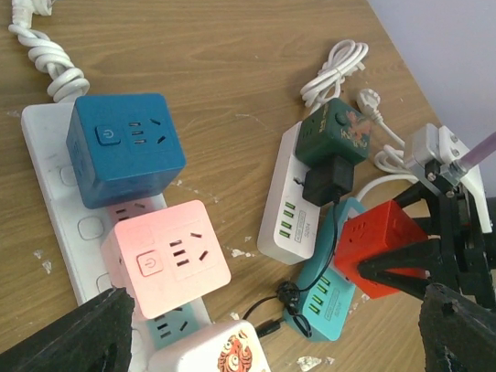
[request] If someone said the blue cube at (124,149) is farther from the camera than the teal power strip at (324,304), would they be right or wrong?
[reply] wrong
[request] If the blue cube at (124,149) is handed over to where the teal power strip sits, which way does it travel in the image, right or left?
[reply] right
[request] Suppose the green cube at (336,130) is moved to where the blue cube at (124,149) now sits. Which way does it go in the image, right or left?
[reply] left
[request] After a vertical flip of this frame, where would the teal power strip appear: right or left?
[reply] right
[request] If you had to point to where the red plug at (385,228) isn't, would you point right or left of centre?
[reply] left
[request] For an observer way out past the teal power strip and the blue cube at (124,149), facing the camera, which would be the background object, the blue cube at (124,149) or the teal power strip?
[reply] the blue cube
